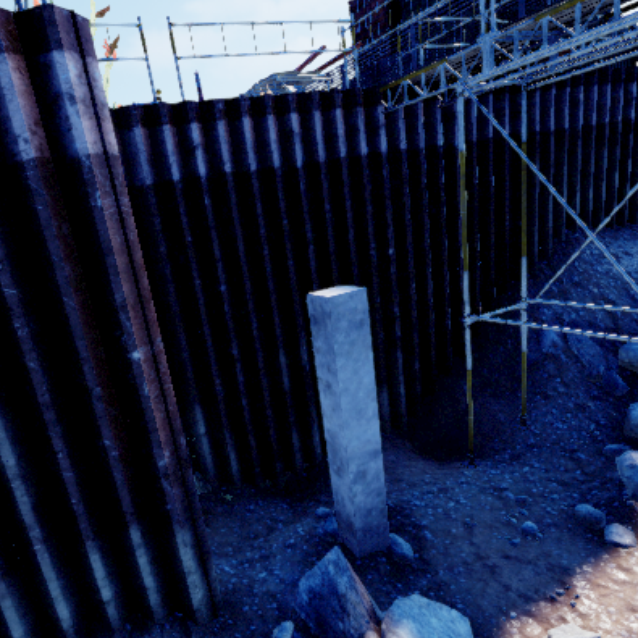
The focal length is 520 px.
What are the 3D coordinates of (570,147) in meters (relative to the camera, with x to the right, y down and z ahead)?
(6.25, -4.16, 14.51)

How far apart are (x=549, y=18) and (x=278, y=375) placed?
7204mm

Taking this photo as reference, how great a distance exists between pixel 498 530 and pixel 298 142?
795cm

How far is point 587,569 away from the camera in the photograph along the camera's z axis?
7.43 metres

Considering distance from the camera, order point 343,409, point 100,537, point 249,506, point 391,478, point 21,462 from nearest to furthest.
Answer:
point 21,462 < point 100,537 < point 343,409 < point 249,506 < point 391,478

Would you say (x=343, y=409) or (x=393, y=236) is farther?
(x=393, y=236)

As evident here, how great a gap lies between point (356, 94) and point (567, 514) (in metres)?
8.73

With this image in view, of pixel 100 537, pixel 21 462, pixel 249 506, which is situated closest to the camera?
pixel 21 462

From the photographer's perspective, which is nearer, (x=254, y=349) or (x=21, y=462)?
(x=21, y=462)

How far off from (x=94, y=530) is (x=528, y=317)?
37.4ft

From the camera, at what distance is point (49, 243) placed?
494 centimetres

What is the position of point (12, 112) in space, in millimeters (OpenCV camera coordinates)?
(-2786, -1834, 4716)

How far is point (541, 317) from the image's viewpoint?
44.1ft

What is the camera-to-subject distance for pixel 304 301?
11163mm

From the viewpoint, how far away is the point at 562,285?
14018mm

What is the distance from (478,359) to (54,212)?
10.9 m

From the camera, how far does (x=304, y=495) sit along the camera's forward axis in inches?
430

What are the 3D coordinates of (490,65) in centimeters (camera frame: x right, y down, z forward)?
(260, -385, 902)

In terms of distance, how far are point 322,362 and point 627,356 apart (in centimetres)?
789

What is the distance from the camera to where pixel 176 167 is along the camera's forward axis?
9414 millimetres

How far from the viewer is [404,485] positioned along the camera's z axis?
10.4 meters

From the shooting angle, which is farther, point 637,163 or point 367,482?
point 637,163

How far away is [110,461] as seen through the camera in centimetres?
541
